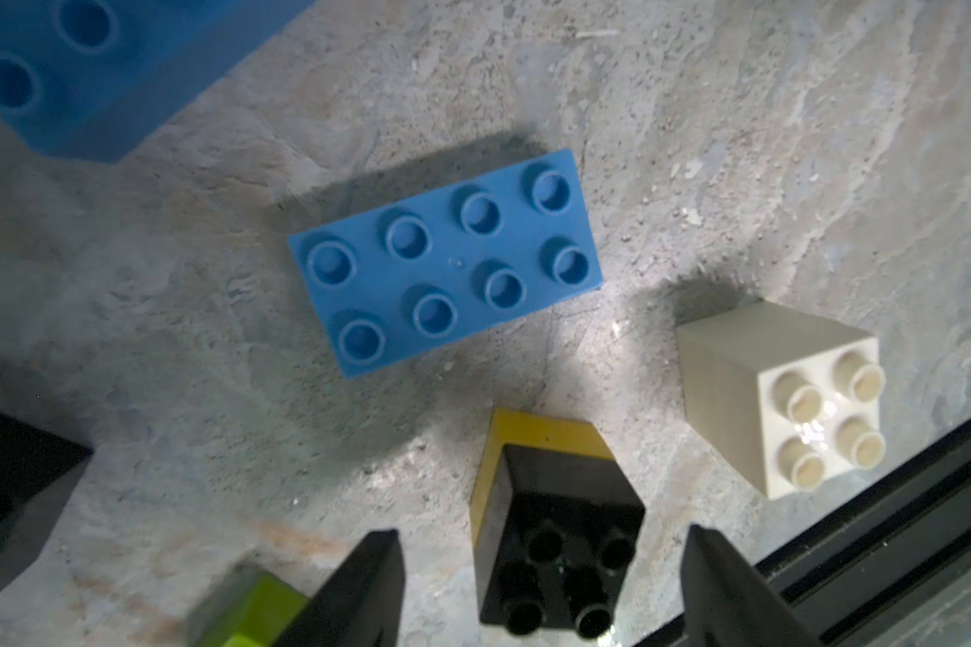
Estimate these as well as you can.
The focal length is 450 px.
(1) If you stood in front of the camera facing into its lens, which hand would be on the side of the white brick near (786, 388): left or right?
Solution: left
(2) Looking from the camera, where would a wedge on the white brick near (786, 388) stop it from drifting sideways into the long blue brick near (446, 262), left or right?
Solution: left
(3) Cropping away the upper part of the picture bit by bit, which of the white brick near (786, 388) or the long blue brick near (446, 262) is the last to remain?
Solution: the white brick
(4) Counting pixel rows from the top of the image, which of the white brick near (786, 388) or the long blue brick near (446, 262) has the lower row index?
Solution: the long blue brick
